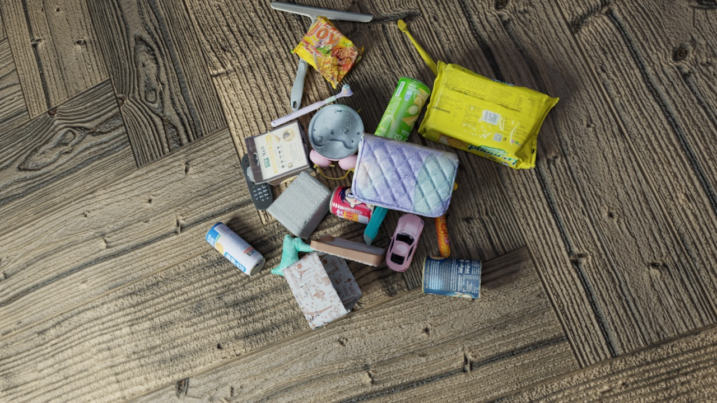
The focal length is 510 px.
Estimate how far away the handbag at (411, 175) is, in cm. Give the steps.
Endpoints: (355, 166), (453, 187)
Real size: about 19.3 cm
Size in pixels = sqrt((453 - 355)^2 + (187 - 166)^2) = 100 px
Depth = focal length * real size / size in pixels = 510 * 19.3 / 100 = 98.4 cm
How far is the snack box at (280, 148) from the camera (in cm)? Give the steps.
Endpoints: (249, 165), (307, 144)
Real size: about 13.3 cm
Size in pixels = sqrt((307 - 249)^2 + (165 - 144)^2) = 62 px
Depth = focal length * real size / size in pixels = 510 * 13.3 / 62 = 109.4 cm
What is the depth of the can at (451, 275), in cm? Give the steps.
Endpoints: (422, 277), (480, 277)
Real size: about 11.4 cm
Size in pixels = 480 - 422 = 58 px
Depth = focal length * real size / size in pixels = 510 * 11.4 / 58 = 100.2 cm
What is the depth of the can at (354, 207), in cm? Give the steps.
Endpoints: (330, 198), (372, 211)
Real size: about 9.1 cm
Size in pixels = sqrt((372 - 330)^2 + (211 - 198)^2) = 44 px
Depth = focal length * real size / size in pixels = 510 * 9.1 / 44 = 105.5 cm
